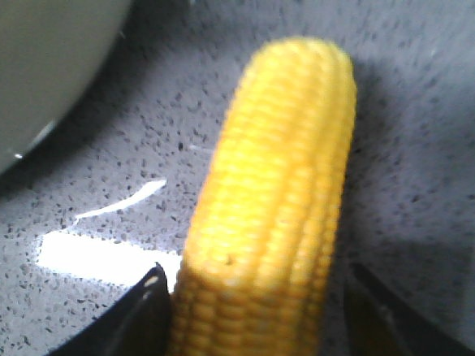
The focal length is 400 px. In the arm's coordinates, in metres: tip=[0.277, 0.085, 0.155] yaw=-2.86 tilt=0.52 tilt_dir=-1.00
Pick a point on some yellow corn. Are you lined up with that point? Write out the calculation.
Yellow corn: pixel (248, 296)
Spot straight below the gripper: (258, 294)
Offset right in the picture ≈ -0.001 m
Offset up in the picture ≈ 0.001 m
Picture right, in the arm's axes = (cos(yaw), sin(yaw)) = (cos(-2.86), sin(-2.86)) = (-0.961, -0.278)
Picture up, in the arm's axes = (-sin(yaw), cos(yaw)) = (0.278, -0.961)
Move = offset right × picture right + offset up × picture up = -0.001 × (-0.961, -0.278) + 0.001 × (0.278, -0.961) = (0.001, -0.001) m
New position = tip + move = (0.277, 0.085) + (0.001, -0.001) = (0.278, 0.084) m
Length of the move = √(0.001² + (-0.001)²) = 0.001 m
Lined up (within 0.02 m)? 0.001 < 0.02, so yes
